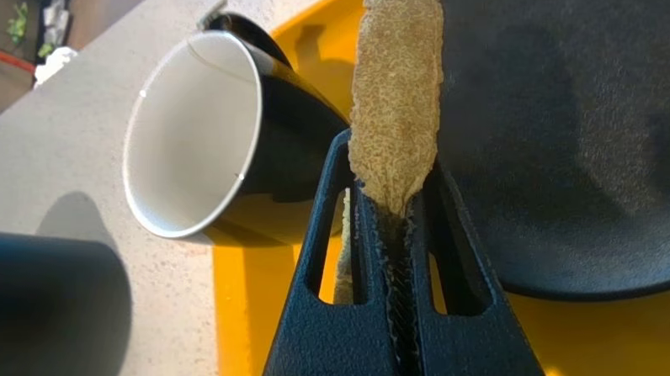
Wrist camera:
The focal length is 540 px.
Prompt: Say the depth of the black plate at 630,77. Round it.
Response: 8 inches

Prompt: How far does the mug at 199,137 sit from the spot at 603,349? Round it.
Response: 7 inches

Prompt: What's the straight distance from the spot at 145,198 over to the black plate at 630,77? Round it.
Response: 8 inches

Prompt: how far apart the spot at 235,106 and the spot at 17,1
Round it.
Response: 109 inches

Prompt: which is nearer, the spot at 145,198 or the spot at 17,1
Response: The spot at 145,198

